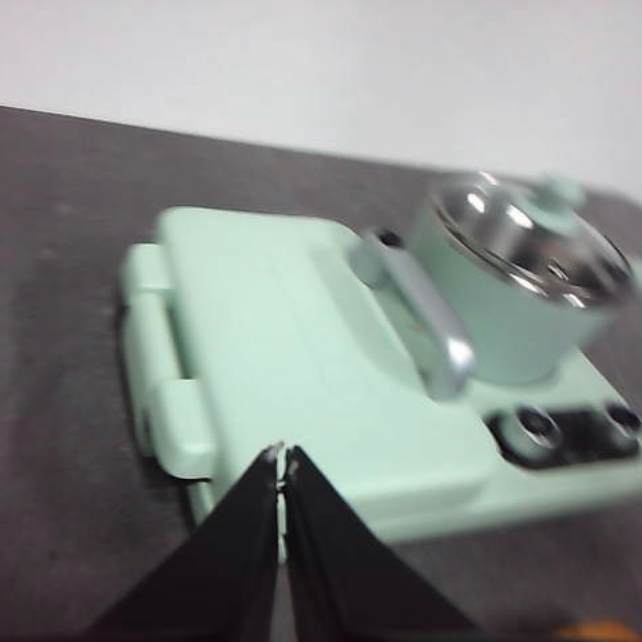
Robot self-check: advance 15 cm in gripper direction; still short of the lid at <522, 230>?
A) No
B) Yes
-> B
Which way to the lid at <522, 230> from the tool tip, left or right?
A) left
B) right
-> B
